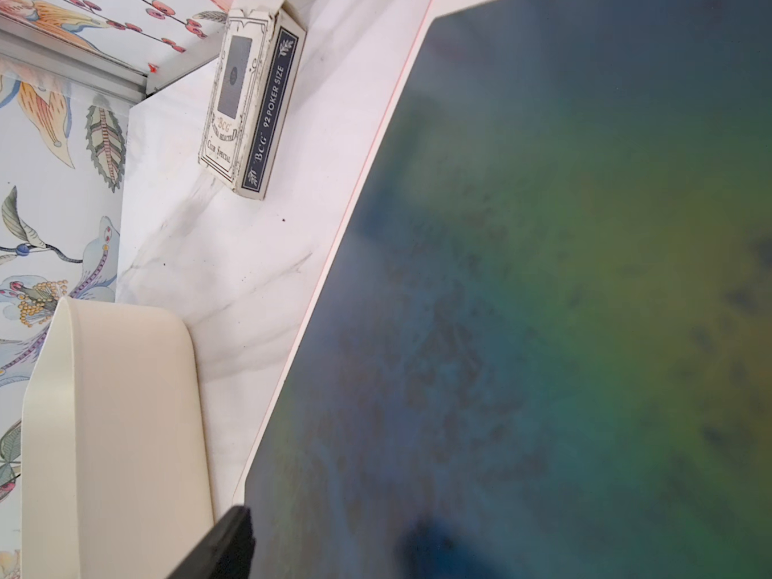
The gripper should point straight at the box at column 263, row 35. How far must it move in each in-plane direction?
(a) left by 6.5 centimetres and down by 12.2 centimetres (b) right by 6.5 centimetres and down by 12.2 centimetres (c) left by 6.5 centimetres and up by 12.2 centimetres (d) right by 6.5 centimetres and up by 12.2 centimetres
=> c
How far ahead of the fingertips is the box at column 263, row 35, measured along the gripper's pointing direction?
(a) 8.7 centimetres (b) 18.2 centimetres (c) 4.1 centimetres
=> b
